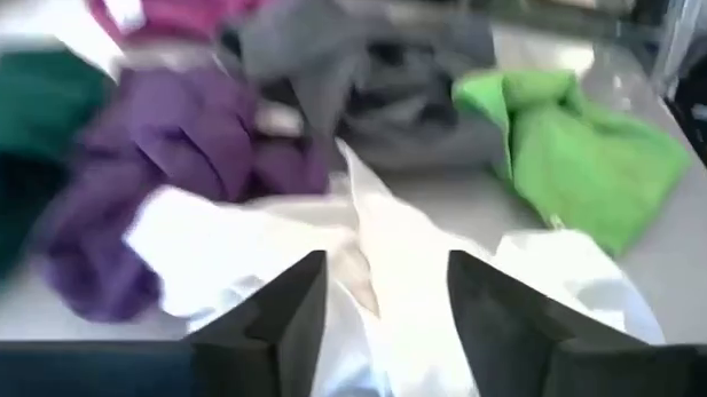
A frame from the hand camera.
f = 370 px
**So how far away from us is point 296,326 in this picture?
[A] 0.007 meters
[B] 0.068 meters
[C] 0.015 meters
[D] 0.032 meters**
[B]

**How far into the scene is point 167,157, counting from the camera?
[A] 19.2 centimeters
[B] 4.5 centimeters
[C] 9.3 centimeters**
[A]

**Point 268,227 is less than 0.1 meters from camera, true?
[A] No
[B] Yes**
[A]

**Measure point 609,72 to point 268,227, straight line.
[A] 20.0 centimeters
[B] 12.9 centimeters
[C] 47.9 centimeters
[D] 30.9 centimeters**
[C]

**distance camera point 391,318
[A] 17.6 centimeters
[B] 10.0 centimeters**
[A]

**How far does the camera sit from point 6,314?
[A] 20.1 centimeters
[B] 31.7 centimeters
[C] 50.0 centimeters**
[A]

